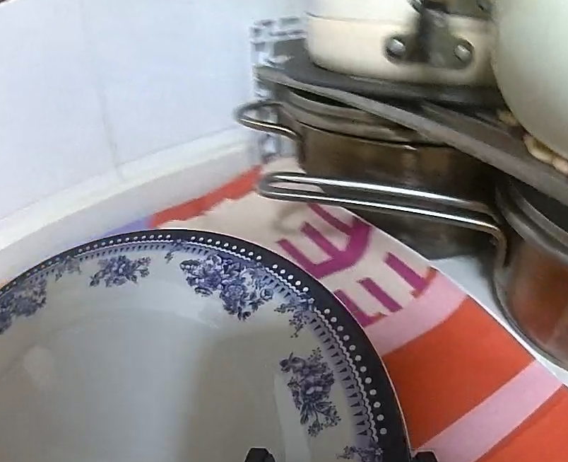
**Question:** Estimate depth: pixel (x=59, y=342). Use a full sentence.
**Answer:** The estimated depth of pixel (x=59, y=342) from the camera is 16.9 centimeters.

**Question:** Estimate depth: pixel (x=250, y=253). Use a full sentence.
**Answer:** The estimated depth of pixel (x=250, y=253) from the camera is 17.5 centimeters.

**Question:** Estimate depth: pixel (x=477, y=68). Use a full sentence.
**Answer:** The estimated depth of pixel (x=477, y=68) from the camera is 25.0 centimeters.

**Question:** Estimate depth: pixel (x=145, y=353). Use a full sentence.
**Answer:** The estimated depth of pixel (x=145, y=353) from the camera is 16.0 centimeters.

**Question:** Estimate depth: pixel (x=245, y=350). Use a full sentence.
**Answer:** The estimated depth of pixel (x=245, y=350) from the camera is 14.9 centimeters.

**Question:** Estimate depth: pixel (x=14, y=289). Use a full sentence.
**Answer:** The estimated depth of pixel (x=14, y=289) from the camera is 18.4 centimeters.

